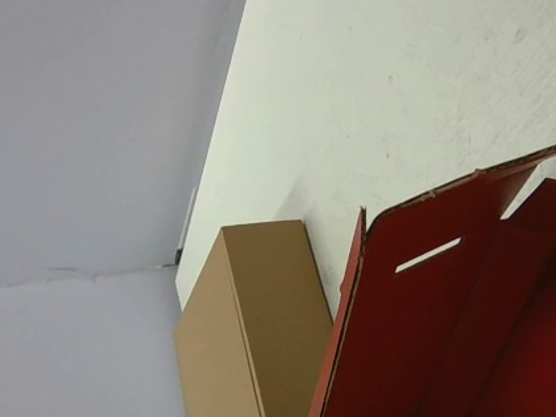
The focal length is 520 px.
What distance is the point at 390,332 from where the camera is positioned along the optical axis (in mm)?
147

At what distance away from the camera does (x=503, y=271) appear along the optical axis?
0.564 feet

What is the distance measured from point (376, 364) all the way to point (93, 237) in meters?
0.624

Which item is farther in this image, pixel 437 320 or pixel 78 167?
pixel 78 167

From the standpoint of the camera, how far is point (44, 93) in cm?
49.8

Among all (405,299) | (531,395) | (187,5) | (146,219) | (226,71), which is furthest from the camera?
(146,219)

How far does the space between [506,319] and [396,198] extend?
12.1 centimetres

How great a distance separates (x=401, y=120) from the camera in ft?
0.919

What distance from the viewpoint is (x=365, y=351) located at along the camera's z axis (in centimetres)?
14.1

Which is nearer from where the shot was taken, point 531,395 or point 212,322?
point 531,395

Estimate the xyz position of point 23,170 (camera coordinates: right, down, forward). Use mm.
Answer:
(-268, -40, 571)

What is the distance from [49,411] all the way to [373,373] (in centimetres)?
70.2

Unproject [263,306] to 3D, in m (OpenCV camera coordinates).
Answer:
(-0.009, 0.063, 0.337)

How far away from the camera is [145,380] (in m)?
0.770

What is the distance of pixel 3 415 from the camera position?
0.710 meters

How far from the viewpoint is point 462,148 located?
9.28 inches

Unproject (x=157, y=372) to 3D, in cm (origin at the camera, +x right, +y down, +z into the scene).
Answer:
(-17.8, 24.4, 78.0)

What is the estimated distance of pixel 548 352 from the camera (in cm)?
18.2

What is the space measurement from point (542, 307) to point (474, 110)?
0.090 meters

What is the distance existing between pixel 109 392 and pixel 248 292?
51.2 cm

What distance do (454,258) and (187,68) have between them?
1.392 ft

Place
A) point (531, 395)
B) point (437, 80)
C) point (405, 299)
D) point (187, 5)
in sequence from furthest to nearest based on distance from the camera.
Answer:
point (187, 5) > point (437, 80) > point (531, 395) > point (405, 299)

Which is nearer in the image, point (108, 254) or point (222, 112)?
point (222, 112)
